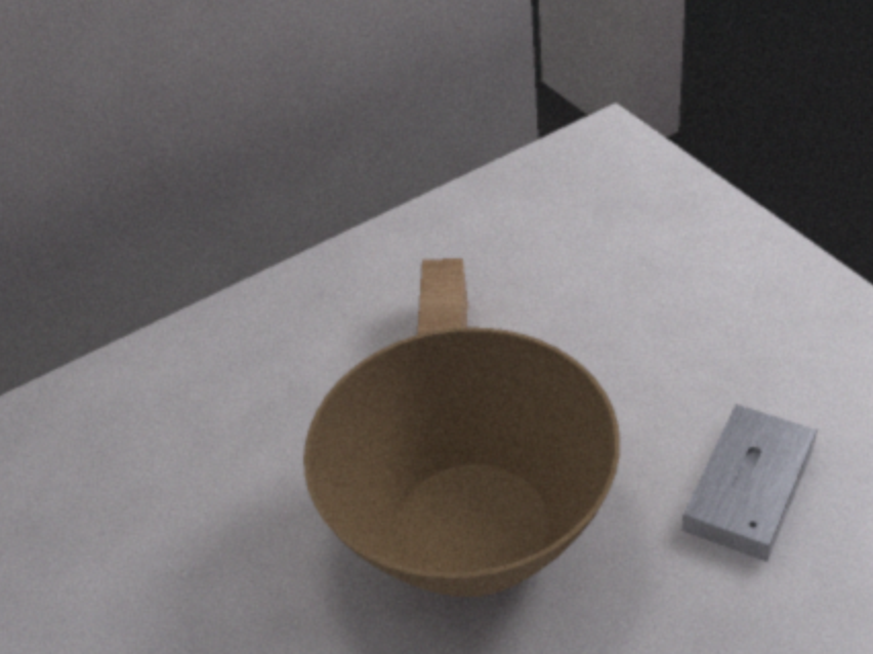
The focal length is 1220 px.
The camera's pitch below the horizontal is 45 deg.
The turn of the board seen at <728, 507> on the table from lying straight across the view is 61 deg.
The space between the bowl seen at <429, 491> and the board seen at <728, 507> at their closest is 61 millimetres.
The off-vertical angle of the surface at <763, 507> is 90 deg.
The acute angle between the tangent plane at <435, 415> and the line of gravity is 28 deg.
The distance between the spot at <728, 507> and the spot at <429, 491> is 183 millimetres.
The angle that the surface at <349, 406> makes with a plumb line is 21 deg.
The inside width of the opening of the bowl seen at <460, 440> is 172 millimetres.
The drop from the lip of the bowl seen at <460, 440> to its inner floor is 81 millimetres.
